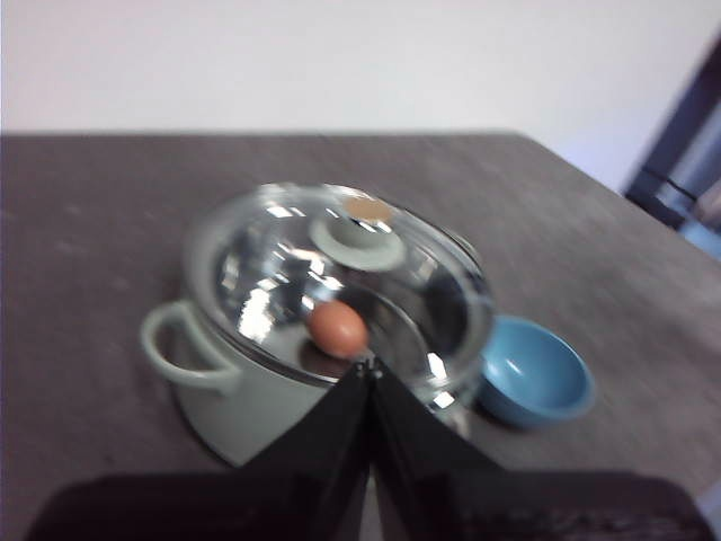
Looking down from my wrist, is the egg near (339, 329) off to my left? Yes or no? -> Yes.
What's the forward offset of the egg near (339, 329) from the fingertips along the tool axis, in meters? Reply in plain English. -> Looking down the gripper's axis, the fingertips are behind the egg near (339, 329) by 0.27 meters.
